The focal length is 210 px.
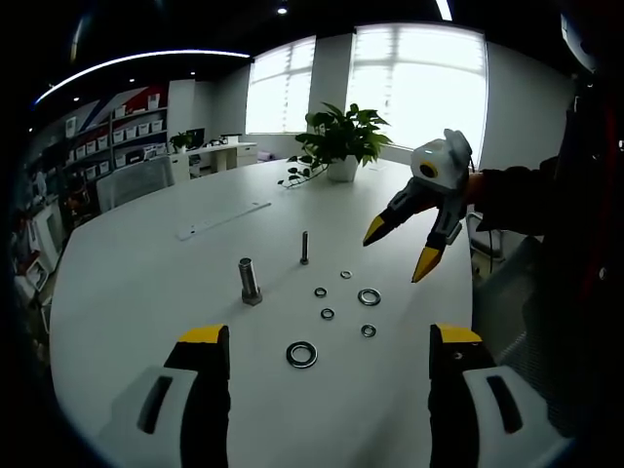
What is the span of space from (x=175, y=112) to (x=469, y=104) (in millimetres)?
4475

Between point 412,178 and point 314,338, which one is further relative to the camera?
point 412,178

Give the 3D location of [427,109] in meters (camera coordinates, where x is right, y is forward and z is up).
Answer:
(1.127, 1.713, 1.397)

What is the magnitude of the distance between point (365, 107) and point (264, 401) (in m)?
2.65

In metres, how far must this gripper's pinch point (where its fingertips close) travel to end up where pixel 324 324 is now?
0.14

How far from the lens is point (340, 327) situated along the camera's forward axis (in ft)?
0.81

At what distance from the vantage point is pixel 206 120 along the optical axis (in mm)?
3324

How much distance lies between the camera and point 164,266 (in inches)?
11.94

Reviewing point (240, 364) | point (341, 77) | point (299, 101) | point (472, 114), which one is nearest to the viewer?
point (240, 364)

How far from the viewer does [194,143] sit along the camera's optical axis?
2296mm

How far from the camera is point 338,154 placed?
0.79 meters

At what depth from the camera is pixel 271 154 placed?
298.9cm

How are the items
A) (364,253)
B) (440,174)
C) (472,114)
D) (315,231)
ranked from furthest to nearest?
(472,114) → (315,231) → (364,253) → (440,174)

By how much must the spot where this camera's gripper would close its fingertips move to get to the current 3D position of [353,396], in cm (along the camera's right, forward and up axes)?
(2.7, 5.0, -10.4)

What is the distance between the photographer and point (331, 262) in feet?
1.22

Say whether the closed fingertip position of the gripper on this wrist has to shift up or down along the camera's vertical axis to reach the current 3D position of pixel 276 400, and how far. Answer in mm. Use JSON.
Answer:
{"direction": "down", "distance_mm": 103}

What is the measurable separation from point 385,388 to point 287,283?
0.21 meters

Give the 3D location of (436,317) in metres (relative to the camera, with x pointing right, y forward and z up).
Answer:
(0.171, 0.264, -0.120)

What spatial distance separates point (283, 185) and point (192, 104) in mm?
3912

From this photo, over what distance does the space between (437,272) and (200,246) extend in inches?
19.19

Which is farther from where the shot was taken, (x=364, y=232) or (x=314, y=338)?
(x=364, y=232)

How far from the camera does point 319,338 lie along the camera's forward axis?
23.1cm

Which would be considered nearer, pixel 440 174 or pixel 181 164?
pixel 440 174

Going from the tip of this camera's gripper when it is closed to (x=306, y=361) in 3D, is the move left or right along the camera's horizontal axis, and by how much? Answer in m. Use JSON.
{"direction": "left", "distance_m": 0.023}

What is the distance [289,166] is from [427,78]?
6.279ft

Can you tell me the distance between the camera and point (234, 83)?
2865 mm

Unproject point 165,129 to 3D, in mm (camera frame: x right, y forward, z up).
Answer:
(-2841, 2481, 1956)
